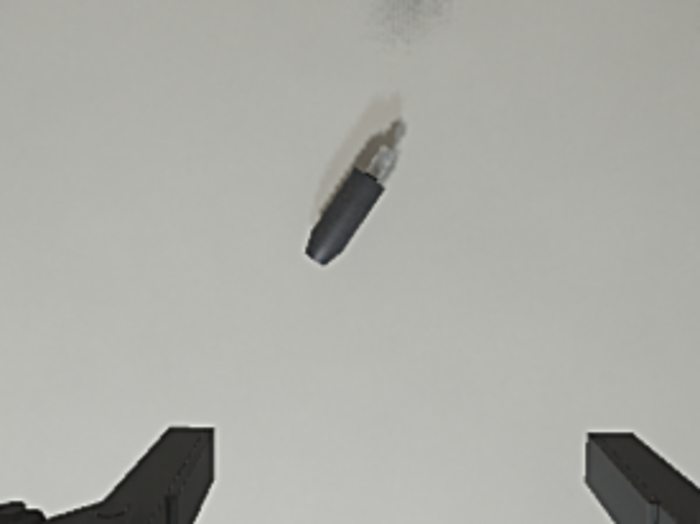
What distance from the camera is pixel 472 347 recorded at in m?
0.26

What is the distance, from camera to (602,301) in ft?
0.84

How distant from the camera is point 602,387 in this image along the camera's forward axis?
0.855 ft

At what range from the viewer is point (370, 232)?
256 mm

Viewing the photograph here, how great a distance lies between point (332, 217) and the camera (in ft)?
0.80

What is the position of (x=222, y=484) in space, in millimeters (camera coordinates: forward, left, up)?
(267, 43, -76)

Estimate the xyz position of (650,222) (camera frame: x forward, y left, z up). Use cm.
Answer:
(25.4, -9.9, 1.3)

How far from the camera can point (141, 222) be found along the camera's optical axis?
257 mm

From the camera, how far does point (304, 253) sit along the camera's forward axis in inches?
10.11

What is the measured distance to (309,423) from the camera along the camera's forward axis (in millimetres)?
264

